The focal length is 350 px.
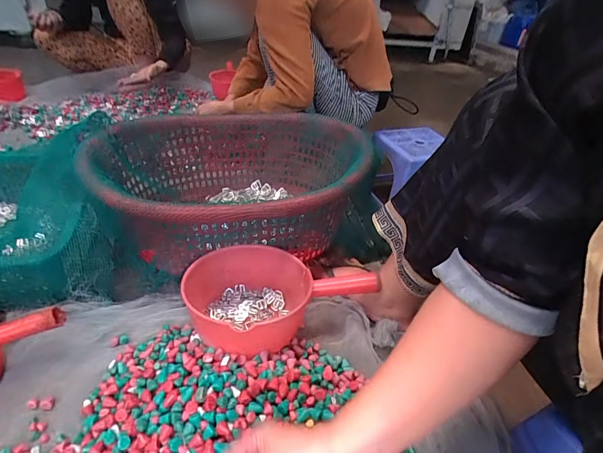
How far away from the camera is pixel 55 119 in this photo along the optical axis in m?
1.081

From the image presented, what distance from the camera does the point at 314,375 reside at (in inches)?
18.98

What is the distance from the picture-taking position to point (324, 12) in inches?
32.34

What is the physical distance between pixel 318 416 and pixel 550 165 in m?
0.364

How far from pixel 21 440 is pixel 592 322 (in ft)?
1.930

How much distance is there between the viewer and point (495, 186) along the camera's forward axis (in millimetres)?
243

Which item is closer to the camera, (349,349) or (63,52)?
(349,349)

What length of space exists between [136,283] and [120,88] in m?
0.969

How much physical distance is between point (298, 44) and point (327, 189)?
455 millimetres

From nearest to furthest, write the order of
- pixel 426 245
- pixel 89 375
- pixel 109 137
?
pixel 426 245 < pixel 89 375 < pixel 109 137

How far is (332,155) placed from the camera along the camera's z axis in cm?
80.3

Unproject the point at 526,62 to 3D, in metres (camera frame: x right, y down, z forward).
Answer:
(0.139, -0.101, 0.215)

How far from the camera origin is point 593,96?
0.577 ft

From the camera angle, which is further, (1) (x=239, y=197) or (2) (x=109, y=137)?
(1) (x=239, y=197)

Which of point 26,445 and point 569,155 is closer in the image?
point 569,155

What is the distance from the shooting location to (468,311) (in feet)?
0.993

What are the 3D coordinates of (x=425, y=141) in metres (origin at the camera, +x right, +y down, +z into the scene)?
(0.383, -0.263, 1.084)

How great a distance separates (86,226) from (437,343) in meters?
0.543

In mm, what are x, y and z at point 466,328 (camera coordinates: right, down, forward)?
(142, 88, 301)

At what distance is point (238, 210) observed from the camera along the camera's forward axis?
1.753 ft

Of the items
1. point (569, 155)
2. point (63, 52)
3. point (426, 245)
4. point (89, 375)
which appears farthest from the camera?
point (63, 52)

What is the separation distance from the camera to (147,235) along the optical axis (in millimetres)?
570

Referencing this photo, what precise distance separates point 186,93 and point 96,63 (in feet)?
1.134
